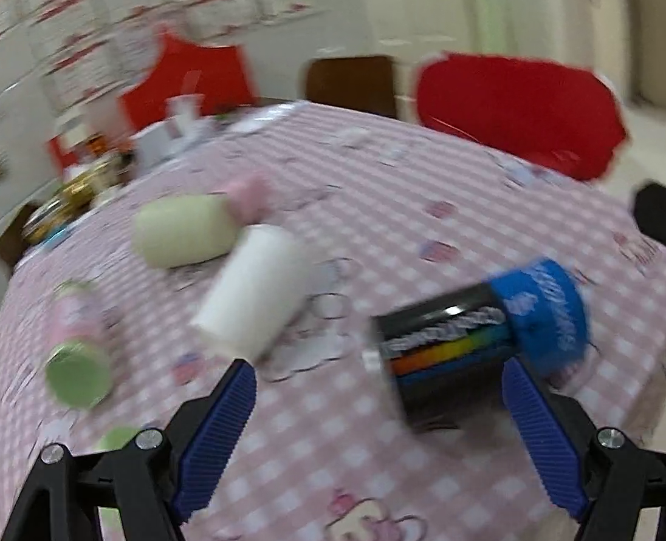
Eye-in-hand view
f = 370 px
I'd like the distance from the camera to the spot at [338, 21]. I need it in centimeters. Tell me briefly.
The spot at [338, 21] sits about 130.1 cm away.
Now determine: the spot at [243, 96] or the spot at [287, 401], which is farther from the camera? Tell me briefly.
The spot at [243, 96] is deeper.
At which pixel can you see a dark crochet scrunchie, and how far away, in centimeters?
I can't answer that: there isn't a dark crochet scrunchie in the photo.
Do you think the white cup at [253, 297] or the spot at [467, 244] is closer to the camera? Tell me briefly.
I'd say the white cup at [253, 297].
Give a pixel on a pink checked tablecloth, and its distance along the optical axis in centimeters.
[435, 476], 17.4 cm
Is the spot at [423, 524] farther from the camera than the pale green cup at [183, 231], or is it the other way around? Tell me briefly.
The pale green cup at [183, 231] sits farther back.
